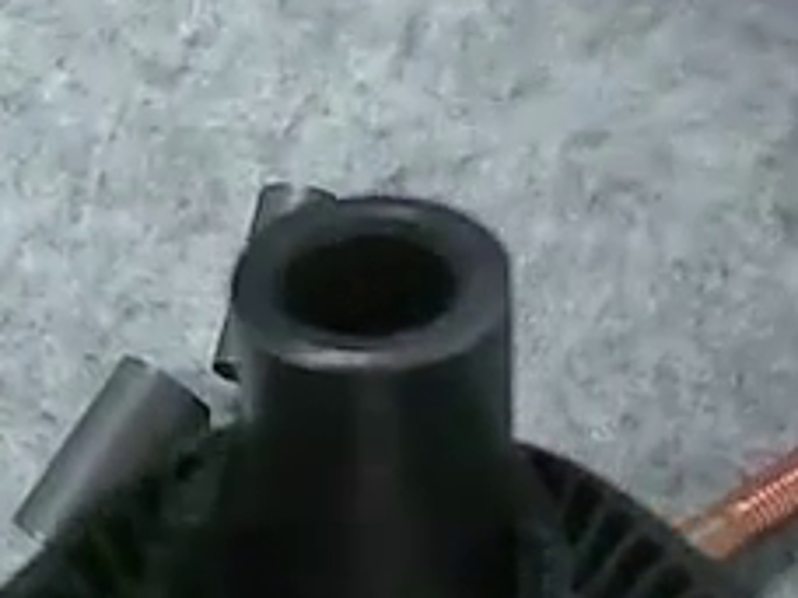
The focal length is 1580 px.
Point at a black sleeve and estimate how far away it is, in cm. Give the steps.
Pixel: (376, 421)
Edge pixels: (245, 453), (514, 446)
Size in pixels = √((514 − 245)² + (453 − 446)²) = 269 px
True size ≈ 2.0 cm
Distance = focal length × true size / size in pixels = 1580 × 2.0 / 269 = 11.7 cm
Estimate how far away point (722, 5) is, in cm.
28.6
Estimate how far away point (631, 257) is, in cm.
27.3
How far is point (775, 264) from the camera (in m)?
0.269
